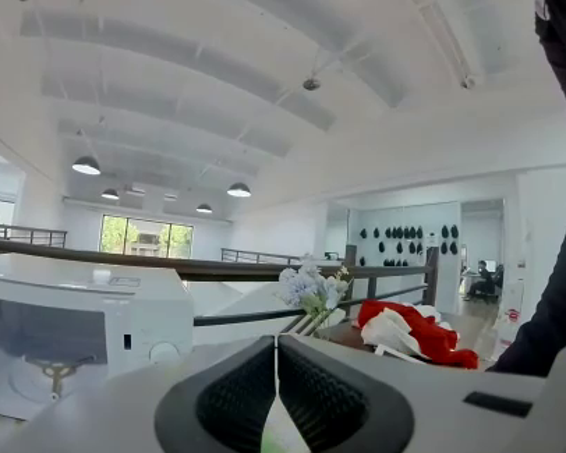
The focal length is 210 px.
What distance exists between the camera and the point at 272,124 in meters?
3.951

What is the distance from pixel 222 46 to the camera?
7.598 ft

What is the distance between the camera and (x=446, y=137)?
238.8 cm

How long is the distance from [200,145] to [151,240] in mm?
2959

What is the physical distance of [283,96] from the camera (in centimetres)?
315.6

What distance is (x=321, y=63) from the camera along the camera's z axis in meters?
2.428

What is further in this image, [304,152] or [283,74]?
[304,152]

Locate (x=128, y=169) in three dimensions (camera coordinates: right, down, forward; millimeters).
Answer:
(-4110, -1584, 4799)

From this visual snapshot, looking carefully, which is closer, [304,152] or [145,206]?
[304,152]

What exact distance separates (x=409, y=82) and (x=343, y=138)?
151.2cm

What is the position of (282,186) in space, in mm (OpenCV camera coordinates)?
(-14, -968, 4978)

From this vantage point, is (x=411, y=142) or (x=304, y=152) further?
(x=304, y=152)

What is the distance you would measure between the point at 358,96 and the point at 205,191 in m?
4.681

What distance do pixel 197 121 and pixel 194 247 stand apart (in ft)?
10.938

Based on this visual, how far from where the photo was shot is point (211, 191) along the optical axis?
596.0 cm

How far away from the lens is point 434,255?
237.4cm

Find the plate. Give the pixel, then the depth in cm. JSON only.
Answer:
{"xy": [283, 428], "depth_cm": 28.9}

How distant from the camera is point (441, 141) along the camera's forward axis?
245.3 cm
